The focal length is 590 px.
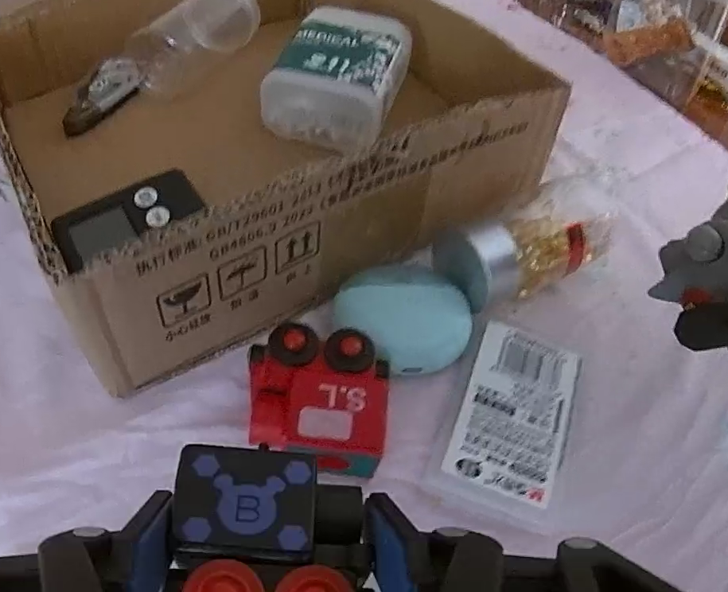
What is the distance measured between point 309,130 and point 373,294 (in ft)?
0.350

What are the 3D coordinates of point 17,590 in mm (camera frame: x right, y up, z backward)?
(-57, -49, -78)

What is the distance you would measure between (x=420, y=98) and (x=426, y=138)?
0.141 metres

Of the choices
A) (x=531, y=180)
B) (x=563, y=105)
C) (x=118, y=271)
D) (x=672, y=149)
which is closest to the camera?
(x=118, y=271)

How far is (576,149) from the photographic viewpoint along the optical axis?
37.2cm

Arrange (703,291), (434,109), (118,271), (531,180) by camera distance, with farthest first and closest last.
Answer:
1. (434,109)
2. (531,180)
3. (703,291)
4. (118,271)

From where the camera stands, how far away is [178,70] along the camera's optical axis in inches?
12.89

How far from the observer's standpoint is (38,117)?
317 mm

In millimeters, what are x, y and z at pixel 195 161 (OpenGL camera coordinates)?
(-87, 72, -298)

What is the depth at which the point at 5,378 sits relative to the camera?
0.706 feet

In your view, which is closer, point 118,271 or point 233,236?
point 118,271

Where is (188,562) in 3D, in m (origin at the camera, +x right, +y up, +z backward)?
(-0.040, -0.062, -0.124)

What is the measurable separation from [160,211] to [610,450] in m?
0.225

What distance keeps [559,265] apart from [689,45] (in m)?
0.334

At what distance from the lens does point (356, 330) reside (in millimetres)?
222

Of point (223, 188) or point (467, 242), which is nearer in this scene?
point (467, 242)

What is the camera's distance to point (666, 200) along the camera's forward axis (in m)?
0.357

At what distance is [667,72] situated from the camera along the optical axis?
445 millimetres

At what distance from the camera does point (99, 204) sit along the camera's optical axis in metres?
0.251

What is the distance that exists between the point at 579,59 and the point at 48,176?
0.432 meters

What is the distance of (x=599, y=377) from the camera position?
0.258 meters

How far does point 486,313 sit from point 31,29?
0.315 metres

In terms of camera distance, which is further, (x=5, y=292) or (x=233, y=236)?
(x=5, y=292)
